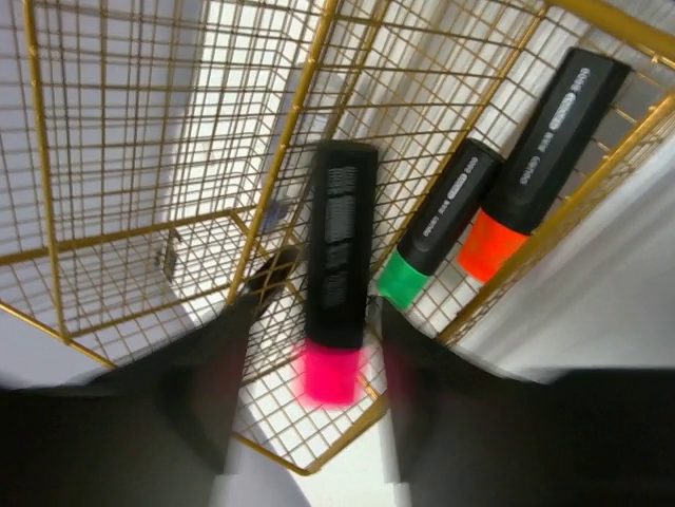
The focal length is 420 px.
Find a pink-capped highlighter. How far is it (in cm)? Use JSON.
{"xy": [345, 164], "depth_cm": 11.4}
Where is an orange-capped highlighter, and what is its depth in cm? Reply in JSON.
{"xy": [577, 97], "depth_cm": 16.1}
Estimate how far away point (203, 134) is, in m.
0.450
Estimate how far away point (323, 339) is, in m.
0.143
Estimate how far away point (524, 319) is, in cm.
24.9
